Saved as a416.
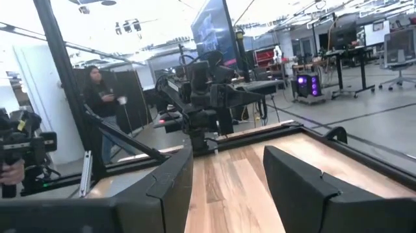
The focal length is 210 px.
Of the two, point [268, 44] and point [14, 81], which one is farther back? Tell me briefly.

My answer is point [268, 44].

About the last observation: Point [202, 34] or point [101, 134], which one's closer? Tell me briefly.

Closer: point [101, 134]

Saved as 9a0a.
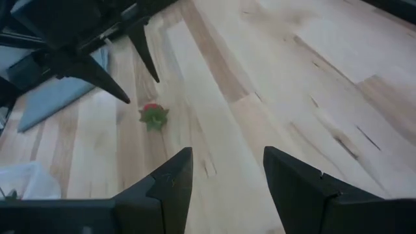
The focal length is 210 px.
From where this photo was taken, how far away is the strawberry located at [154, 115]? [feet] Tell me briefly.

Looks like 0.9 ft.

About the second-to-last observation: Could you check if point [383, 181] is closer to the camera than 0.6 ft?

no

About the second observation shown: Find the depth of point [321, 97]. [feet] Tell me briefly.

Roughly 0.8 ft from the viewpoint.

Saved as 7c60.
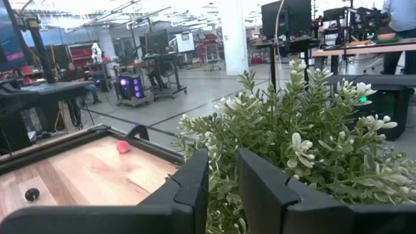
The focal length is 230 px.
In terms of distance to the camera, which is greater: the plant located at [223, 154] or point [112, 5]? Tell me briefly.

It's point [112, 5].

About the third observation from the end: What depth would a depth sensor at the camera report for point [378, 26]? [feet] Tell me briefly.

13.1 ft, roughly.

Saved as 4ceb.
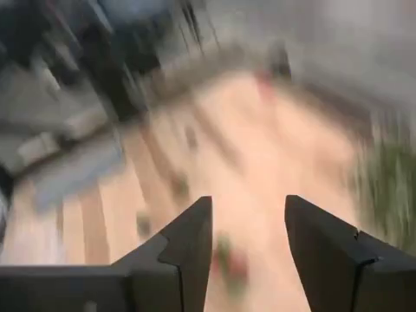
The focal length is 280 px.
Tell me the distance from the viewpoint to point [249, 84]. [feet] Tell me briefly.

Point [249, 84] sits about 2.2 ft away.

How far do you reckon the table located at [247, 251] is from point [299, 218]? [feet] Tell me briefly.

approx 1.1 ft

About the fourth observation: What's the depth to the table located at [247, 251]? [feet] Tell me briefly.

It's about 1.3 ft away.

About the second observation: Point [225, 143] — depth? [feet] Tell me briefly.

Its depth is about 0.8 ft.

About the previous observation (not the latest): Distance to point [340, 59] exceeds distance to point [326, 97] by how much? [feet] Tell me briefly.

by 8.1 ft

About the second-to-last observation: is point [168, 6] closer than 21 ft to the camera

yes

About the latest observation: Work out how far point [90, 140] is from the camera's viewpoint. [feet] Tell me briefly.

2.4 ft, roughly.

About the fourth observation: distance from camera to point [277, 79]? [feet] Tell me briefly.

Close to 2.1 ft.

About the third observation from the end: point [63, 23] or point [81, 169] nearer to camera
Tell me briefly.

Point [63, 23] is the nearer one.

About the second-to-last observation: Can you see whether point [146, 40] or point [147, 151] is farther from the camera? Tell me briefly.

The more distant is point [146, 40].

